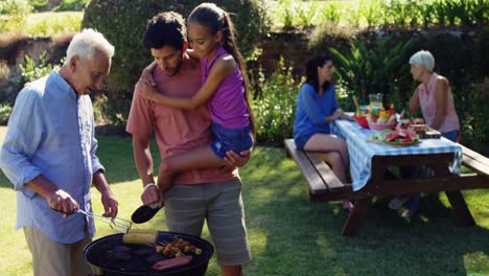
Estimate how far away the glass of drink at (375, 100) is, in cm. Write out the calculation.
Edges: (379, 92), (379, 109)
True size ≈ 15.6 cm
Apparent size = 109 − 92 = 17 px
Focal length ≈ 730 px
Depth = focal length × true size ÷ apparent size = 730 × 15.6 ÷ 17 = 669.9 cm
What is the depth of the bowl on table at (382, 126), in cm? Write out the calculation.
Edges: (368, 125), (395, 125)
True size ≈ 25.1 cm
Apparent size = 395 − 368 = 27 px
Depth = focal length × true size ÷ apparent size = 730 × 25.1 ÷ 27 = 678.6 cm
